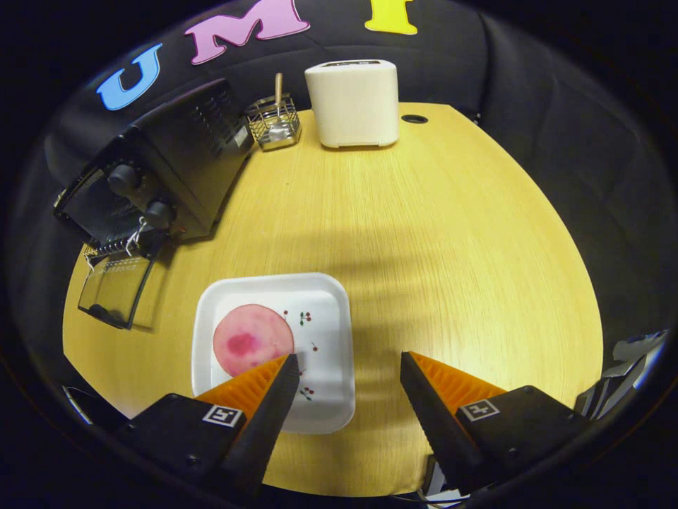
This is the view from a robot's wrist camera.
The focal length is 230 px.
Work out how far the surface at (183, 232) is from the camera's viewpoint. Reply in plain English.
The camera sees the surface at (183, 232) at a depth of 25.1 centimeters.
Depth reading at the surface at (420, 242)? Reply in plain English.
Along the camera's viewing axis, the surface at (420, 242) is 22.2 centimeters out.
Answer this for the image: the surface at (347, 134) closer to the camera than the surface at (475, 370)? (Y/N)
N
